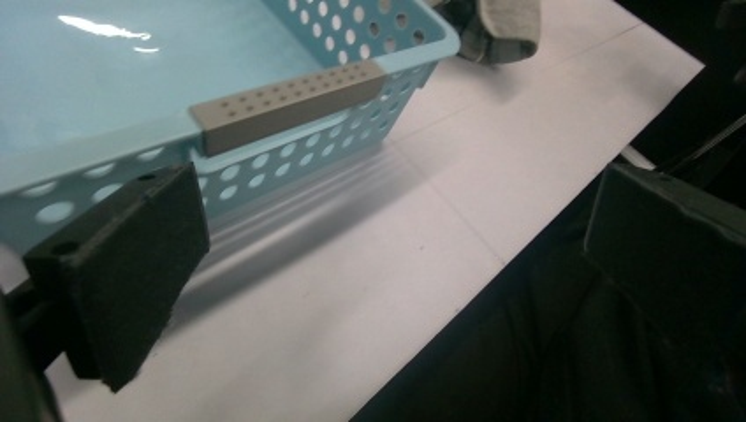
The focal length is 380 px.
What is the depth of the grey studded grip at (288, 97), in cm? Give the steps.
Physical size ≈ 1.5 cm
Edge pixels: (283, 81), (297, 123)
Apparent size = √((297 - 283)² + (123 - 81)²) = 44 px
Depth = focal length × physical size / apparent size = 380 × 1.5 / 44 = 13.0 cm
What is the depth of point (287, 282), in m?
0.18
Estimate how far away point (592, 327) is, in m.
0.27
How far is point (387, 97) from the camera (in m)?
0.20
